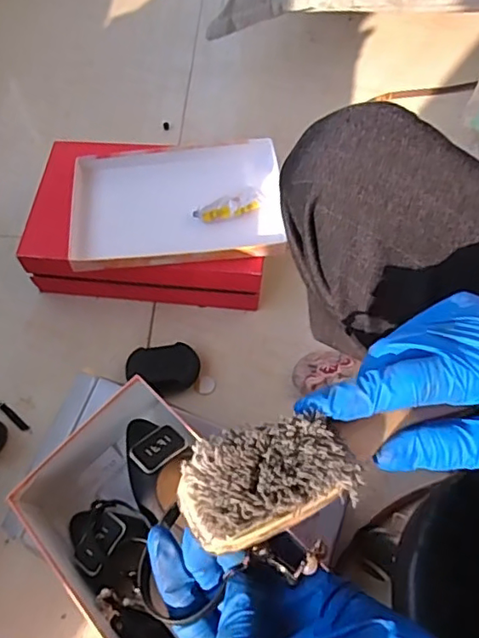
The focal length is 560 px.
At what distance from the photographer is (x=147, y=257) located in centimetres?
71.6

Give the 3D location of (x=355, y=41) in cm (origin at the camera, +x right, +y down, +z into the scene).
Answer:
(21.8, -54.4, 108.5)

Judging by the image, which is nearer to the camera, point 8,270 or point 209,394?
point 209,394

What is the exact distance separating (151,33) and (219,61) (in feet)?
0.61

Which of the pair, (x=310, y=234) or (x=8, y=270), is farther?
(x=8, y=270)

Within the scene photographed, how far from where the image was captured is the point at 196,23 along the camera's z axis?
116.6 centimetres

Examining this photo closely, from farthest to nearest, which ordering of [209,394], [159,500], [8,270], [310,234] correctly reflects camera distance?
[8,270] → [209,394] → [159,500] → [310,234]

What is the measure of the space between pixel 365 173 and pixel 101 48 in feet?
3.00

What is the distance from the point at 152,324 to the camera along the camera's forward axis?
0.81 metres

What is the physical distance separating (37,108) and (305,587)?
3.254 ft

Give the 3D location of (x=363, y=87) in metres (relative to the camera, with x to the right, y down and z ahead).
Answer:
(0.220, -0.427, 1.024)

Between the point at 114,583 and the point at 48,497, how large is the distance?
0.12 metres

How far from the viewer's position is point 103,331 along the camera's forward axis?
808 mm

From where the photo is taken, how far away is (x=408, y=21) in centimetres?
104.0

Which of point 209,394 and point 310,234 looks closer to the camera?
point 310,234

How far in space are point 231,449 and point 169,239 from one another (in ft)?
1.80

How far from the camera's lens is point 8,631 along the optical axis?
643mm

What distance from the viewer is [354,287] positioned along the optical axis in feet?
1.34

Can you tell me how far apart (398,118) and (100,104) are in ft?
2.63

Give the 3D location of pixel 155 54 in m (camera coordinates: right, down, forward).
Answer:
(-0.174, -0.530, 1.078)

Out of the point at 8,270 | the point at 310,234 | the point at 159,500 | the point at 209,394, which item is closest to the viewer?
the point at 310,234

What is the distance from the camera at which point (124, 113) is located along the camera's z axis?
1.02 m

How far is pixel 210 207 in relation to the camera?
74.7 centimetres
